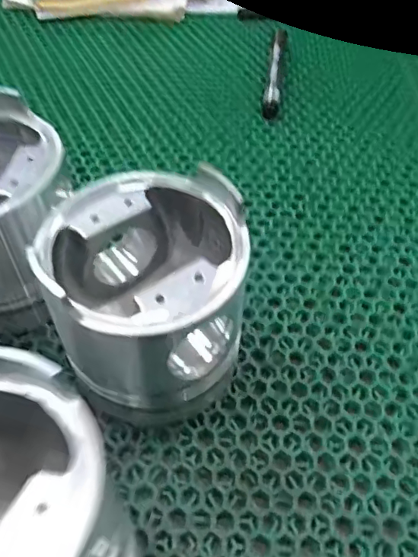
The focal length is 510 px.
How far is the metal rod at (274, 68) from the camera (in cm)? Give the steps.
Edge pixels: (278, 28), (269, 120)
Physical size ≈ 9.0 cm
Size in the image = √((278 - 269)² + (120 - 28)²) = 92 px
Distance = focal length · physical size / size in the image = 510 · 9.0 / 92 = 49.9 cm
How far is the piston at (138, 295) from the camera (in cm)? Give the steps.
Edge pixels: (138, 170), (138, 424)
Physical size ≈ 13.6 cm
Size in the image = 424 - 170 = 254 px
Distance = focal length · physical size / size in the image = 510 · 13.6 / 254 = 27.3 cm
